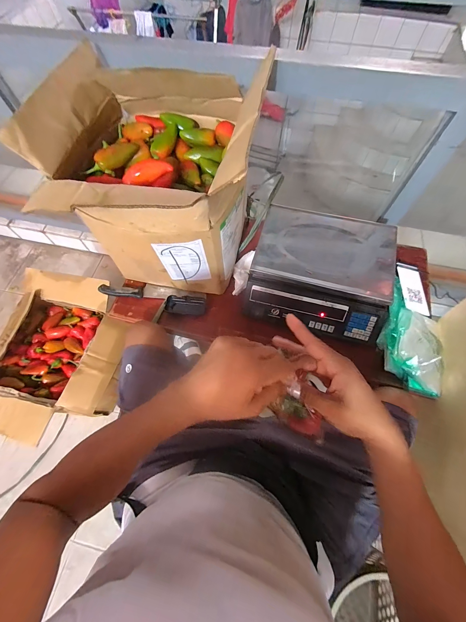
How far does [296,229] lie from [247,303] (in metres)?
0.233

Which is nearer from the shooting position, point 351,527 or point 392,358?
point 351,527

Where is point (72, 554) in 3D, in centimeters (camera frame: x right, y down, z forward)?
(-31.5, 47.7, 48.6)

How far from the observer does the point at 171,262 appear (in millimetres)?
570

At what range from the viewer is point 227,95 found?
0.527 metres

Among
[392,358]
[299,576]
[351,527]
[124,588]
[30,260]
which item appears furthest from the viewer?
[30,260]

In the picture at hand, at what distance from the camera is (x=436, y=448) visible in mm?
550

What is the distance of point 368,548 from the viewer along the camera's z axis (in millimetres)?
405

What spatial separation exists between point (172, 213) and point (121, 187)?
0.281 ft

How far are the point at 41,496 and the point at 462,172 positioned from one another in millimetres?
2429

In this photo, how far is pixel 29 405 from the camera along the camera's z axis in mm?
718

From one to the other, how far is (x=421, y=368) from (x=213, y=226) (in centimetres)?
54.9

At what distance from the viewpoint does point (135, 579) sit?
23.0cm

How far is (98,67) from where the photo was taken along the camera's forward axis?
1.672 feet

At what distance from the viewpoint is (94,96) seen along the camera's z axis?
513 millimetres

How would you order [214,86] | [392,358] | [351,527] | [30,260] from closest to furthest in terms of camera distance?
1. [351,527]
2. [214,86]
3. [392,358]
4. [30,260]

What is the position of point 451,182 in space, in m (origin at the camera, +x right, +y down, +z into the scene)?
(1.471, -0.864, 1.671)

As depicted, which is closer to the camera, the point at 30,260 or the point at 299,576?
the point at 299,576

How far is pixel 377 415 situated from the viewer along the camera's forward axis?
28.9cm

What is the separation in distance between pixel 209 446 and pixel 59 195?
0.506m

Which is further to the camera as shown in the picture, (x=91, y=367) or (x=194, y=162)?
(x=91, y=367)

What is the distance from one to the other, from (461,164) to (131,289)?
7.116 ft

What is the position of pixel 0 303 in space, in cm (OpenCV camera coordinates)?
(-117.8, -3.9, 125.5)
